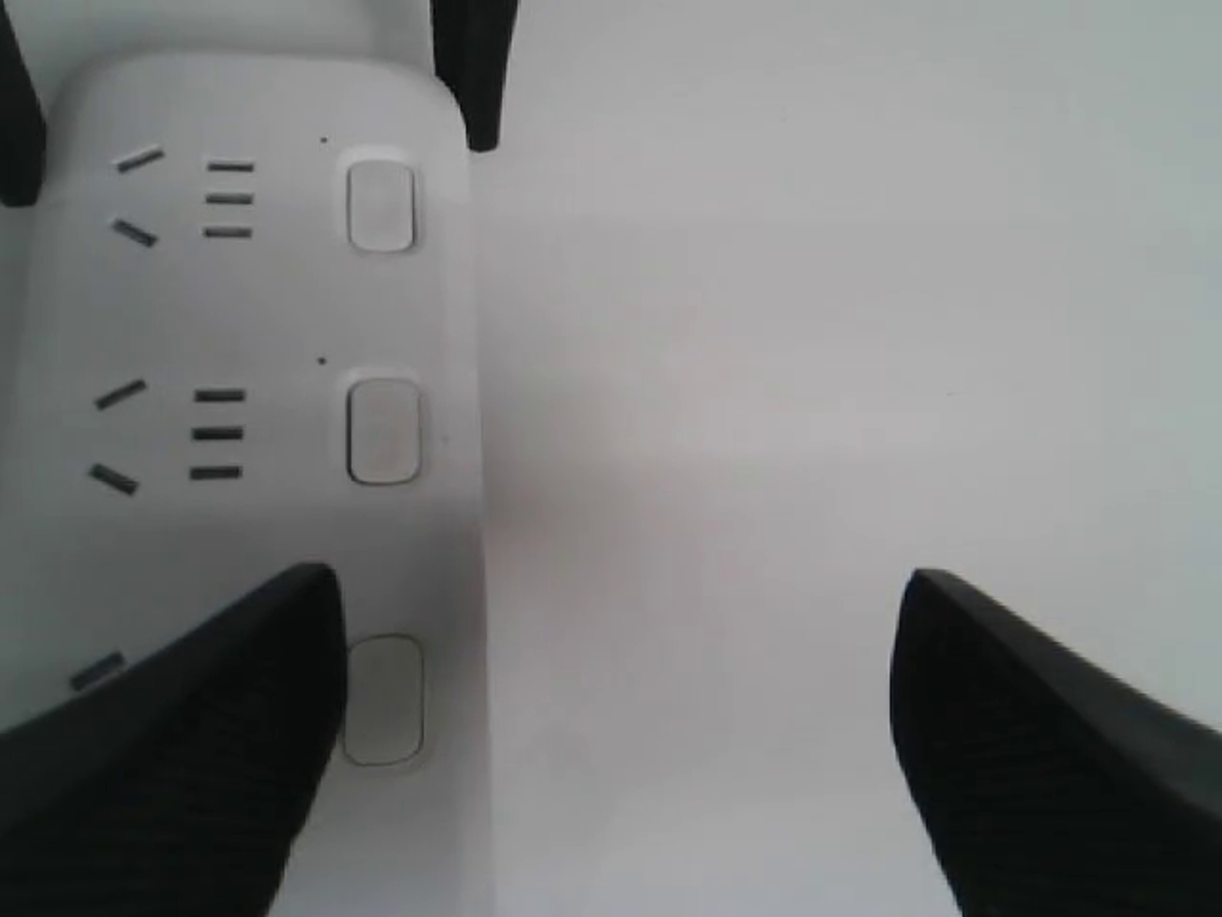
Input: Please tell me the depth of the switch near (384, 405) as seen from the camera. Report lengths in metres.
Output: 0.155 metres.
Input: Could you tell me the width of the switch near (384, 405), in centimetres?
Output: 1.1 centimetres.
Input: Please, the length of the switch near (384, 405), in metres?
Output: 0.018 metres.
